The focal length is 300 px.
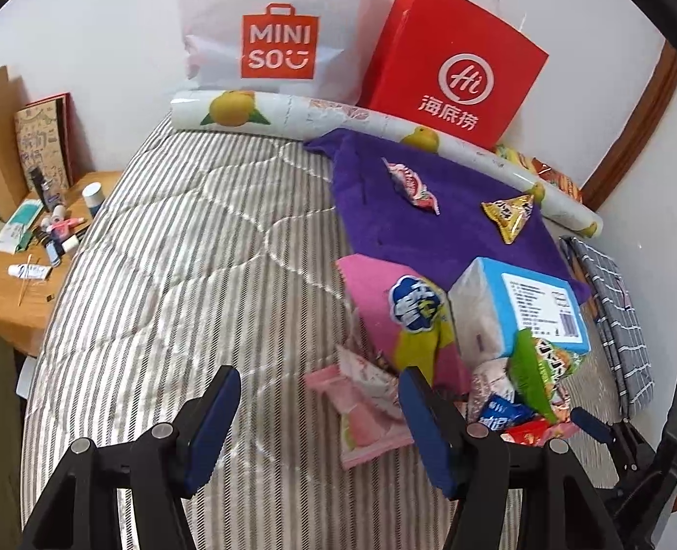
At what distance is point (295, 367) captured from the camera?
199 mm

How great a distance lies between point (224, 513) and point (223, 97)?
40.0cm

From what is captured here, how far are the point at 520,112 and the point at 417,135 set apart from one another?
13.36 inches

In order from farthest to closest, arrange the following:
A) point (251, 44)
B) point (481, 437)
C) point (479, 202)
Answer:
point (479, 202), point (251, 44), point (481, 437)

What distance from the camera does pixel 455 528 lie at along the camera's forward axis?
1.67 inches

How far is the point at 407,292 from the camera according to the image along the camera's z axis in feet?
0.61

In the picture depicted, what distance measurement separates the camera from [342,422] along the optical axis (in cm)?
15.9

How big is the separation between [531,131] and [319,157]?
1.681ft

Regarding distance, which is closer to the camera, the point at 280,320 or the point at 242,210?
the point at 280,320

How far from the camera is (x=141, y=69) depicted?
1.135ft

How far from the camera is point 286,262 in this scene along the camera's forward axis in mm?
251

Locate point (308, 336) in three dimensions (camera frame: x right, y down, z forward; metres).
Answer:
(-0.022, 0.045, 0.216)

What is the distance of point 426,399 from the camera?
8.9 cm

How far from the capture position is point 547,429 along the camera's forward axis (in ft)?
0.56

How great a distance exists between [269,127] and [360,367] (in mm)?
306

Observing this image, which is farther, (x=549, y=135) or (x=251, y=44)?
(x=549, y=135)

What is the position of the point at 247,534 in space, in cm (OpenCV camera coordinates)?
(-5.1, 15.3, 12.2)

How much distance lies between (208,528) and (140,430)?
2.96 inches

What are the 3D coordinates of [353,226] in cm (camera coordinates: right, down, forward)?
(1.2, -4.0, 24.3)

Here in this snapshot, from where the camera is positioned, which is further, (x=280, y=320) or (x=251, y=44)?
(x=251, y=44)

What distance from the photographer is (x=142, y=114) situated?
0.42 meters

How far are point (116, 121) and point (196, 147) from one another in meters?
0.32

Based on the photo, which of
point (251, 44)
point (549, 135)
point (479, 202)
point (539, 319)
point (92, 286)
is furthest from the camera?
point (549, 135)
